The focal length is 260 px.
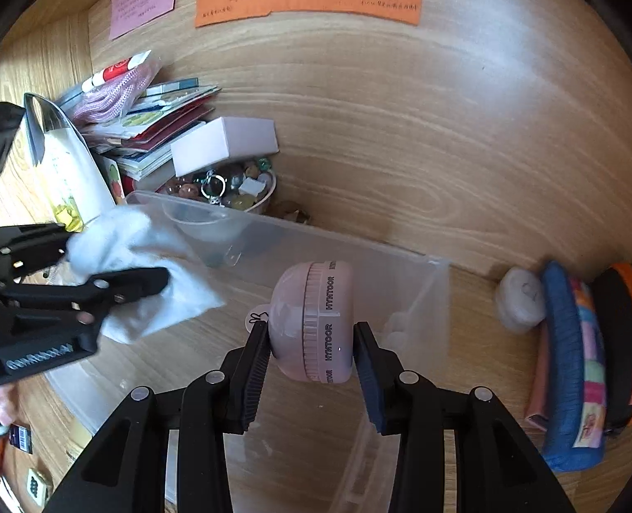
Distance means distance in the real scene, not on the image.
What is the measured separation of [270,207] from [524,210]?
25.3 cm

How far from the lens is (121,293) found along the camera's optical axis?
103 millimetres

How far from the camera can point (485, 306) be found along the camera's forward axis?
21.0cm

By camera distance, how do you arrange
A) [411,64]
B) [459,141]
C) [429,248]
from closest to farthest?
[411,64] → [459,141] → [429,248]

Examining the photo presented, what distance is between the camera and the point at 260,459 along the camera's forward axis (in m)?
0.120

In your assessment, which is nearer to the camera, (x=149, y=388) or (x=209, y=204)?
(x=149, y=388)

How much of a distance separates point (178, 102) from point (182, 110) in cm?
1.9

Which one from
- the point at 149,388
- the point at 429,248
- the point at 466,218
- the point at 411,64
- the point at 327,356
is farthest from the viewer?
the point at 429,248

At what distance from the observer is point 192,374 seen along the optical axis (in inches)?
6.06

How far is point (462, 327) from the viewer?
19.5cm

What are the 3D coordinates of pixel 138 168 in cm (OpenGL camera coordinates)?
(-15.1, 7.8, -17.1)

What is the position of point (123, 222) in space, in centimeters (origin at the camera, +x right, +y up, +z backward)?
(-11.0, 2.1, -11.5)

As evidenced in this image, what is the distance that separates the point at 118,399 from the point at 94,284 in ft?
0.371

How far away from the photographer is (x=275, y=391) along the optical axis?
0.154 meters

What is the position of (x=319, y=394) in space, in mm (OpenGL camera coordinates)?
(3, -93, -155)

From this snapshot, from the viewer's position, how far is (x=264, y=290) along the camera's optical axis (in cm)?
20.8

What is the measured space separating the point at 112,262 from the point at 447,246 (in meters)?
0.278

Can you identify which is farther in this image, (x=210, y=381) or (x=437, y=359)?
(x=437, y=359)

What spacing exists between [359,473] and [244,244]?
18.4cm

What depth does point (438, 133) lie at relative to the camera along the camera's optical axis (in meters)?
0.171

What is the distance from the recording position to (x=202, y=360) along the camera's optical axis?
0.162 metres

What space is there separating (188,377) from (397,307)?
0.160m

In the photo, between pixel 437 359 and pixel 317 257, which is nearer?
pixel 437 359
